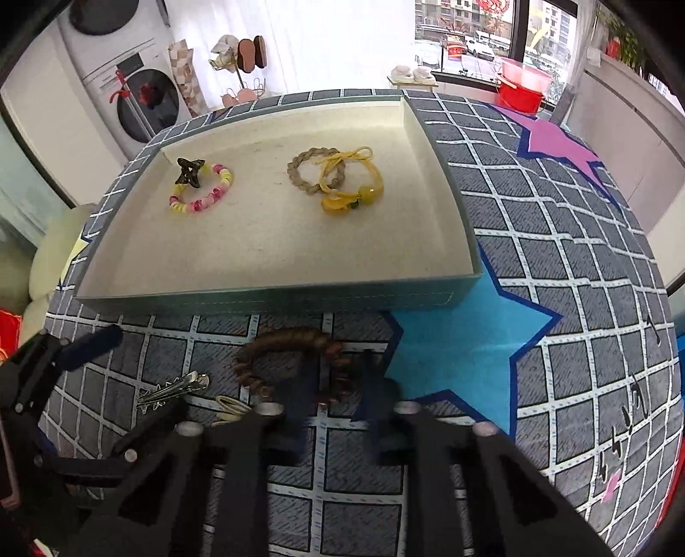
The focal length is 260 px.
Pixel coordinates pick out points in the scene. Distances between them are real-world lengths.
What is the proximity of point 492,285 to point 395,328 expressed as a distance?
0.223 ft

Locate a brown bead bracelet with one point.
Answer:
(283, 339)

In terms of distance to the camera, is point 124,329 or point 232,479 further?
point 124,329

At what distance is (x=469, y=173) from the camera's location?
187mm

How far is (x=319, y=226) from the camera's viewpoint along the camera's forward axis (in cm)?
16.8

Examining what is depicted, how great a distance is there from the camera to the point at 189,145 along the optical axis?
23.6 cm

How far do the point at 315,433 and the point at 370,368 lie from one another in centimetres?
4.5

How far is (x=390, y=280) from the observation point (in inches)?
4.29

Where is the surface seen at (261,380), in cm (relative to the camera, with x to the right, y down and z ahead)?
(-3.8, 4.6, 12.8)

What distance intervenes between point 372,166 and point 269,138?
0.13 metres

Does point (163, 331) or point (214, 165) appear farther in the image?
point (214, 165)

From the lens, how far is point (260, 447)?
6.2 cm

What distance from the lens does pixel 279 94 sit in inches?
55.73

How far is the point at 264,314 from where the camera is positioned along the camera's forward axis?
0.15 metres

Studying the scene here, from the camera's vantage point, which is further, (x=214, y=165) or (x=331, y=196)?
(x=214, y=165)

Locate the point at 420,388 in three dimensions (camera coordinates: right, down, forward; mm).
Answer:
(42, 47, 120)

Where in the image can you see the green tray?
(257, 300)

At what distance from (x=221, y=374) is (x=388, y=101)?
270 millimetres

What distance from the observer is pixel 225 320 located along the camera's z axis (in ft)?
0.49
